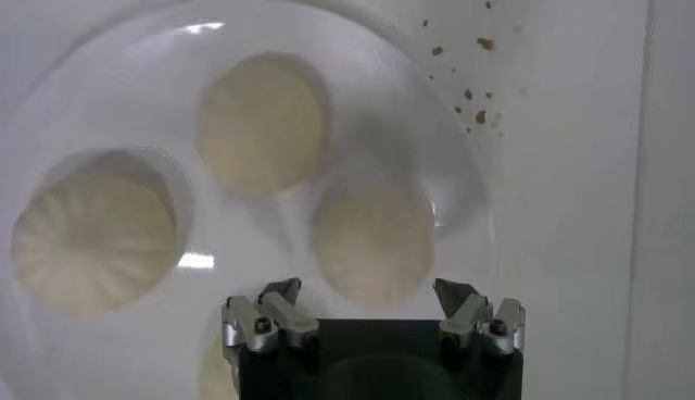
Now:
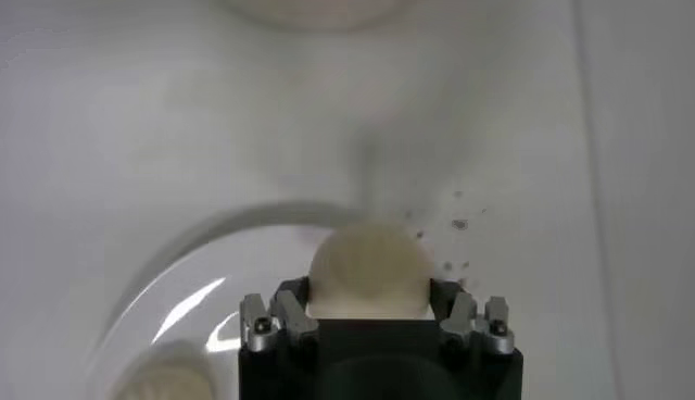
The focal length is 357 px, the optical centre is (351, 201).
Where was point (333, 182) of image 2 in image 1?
out of view
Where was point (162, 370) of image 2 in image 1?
[107, 178]
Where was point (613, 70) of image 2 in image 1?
out of view
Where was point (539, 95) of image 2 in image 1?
out of view
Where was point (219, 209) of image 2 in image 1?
out of view
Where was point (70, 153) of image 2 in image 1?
out of view
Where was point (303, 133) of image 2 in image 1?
out of view
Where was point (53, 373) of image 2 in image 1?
out of view
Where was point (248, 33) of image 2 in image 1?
out of view
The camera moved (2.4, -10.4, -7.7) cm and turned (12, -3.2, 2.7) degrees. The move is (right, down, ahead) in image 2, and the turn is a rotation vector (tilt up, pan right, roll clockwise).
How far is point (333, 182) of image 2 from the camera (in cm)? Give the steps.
In image 1: out of view, so can't triangulate
Estimated depth ~ 35.3 cm
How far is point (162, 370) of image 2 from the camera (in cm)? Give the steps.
In image 1: (107, 178)
Lens distortion: small
With the camera's turn undone = (107, 178) rotated by (-12, 3.2, -2.7) degrees = (134, 264)
Shift in y = 264 - 370 = -106 px
Pixels from centre = 264 - 201 = 63 px
Depth = (focal length * move down - pixels from centre * move ahead) / shift = (357 * (-10.4) - 63 * (-7.7)) / (-106) = (-3712.8 - (-485.1)) / (-106) = -3227.7 / (-106) = 30.4 cm
